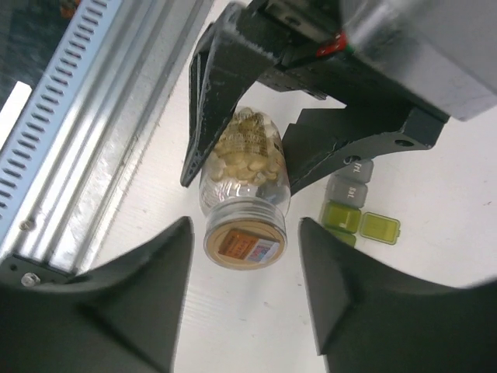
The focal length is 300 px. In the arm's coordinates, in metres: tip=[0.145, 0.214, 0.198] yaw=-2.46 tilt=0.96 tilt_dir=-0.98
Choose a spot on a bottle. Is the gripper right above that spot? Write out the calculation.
Bottle: pixel (244, 194)
Spot straight below the gripper: (246, 224)
Offset right in the picture ~ -0.002 m
Offset up in the picture ~ 0.015 m
Picture right, in the arm's axes = (cos(yaw), sin(yaw)) = (cos(-2.46), sin(-2.46)) = (-0.777, -0.630)
Picture up, in the arm's axes = (-sin(yaw), cos(yaw)) = (0.630, -0.777)
Move = offset right * picture right + offset up * picture up = -0.002 * (-0.777, -0.630) + 0.015 * (0.630, -0.777) = (0.011, -0.010) m
Target = tip + move = (0.145, 0.214) + (0.011, -0.010) = (0.156, 0.204) m
Length of the move = sqrt(0.011**2 + (-0.010)**2) = 0.015 m
Lined up (within 0.02 m)? 0.015 < 0.02, so yes
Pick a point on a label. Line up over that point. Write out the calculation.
Label: pixel (241, 245)
Spot straight below the gripper: (246, 224)
Offset right in the picture ~ -0.003 m
Offset up in the picture ~ -0.009 m
Picture right, in the arm's axes = (cos(yaw), sin(yaw)) = (cos(-2.46), sin(-2.46)) = (-0.777, -0.630)
Picture up, in the arm's axes = (-sin(yaw), cos(yaw)) = (0.630, -0.777)
Move = offset right * picture right + offset up * picture up = -0.003 * (-0.777, -0.630) + (-0.009) * (0.630, -0.777) = (-0.003, 0.009) m
Target = tip + move = (0.145, 0.214) + (-0.003, 0.009) = (0.142, 0.223) m
Length of the move = sqrt((-0.003)**2 + 0.009**2) = 0.009 m
Lined up to begin with (within 0.02 m)? 0.009 < 0.02, so yes
